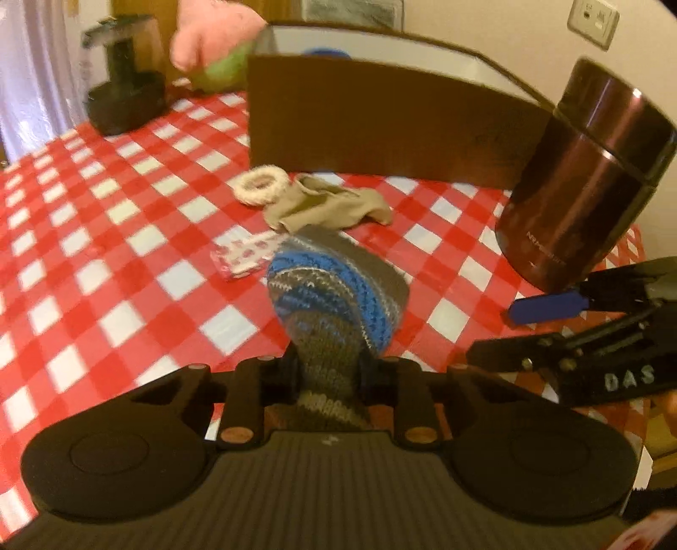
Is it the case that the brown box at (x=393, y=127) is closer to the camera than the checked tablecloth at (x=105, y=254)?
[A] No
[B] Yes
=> [A] No
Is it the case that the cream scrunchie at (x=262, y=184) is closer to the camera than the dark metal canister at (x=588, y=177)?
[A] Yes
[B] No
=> [B] No
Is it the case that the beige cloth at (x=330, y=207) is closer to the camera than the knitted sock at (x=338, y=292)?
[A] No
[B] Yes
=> [A] No
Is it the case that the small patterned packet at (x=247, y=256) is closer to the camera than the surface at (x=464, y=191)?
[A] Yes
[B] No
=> [A] Yes
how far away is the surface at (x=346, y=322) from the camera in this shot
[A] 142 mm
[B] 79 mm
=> [A] 142 mm
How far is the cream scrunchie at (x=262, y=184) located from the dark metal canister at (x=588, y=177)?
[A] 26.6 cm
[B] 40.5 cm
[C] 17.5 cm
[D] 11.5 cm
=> [A] 26.6 cm
